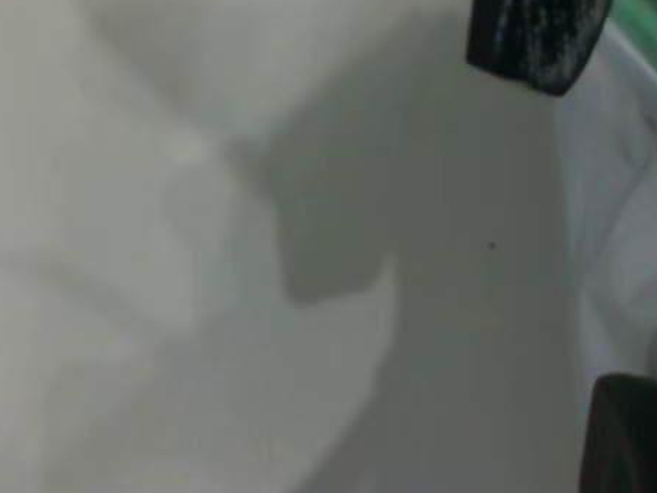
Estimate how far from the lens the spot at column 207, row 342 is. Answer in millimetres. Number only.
201
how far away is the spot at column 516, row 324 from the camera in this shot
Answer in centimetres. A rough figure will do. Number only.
22
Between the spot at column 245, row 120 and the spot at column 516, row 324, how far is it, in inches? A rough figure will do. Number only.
3
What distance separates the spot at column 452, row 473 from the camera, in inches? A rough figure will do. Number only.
8
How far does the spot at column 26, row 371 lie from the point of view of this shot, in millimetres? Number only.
192
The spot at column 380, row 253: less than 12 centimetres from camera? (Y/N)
N.
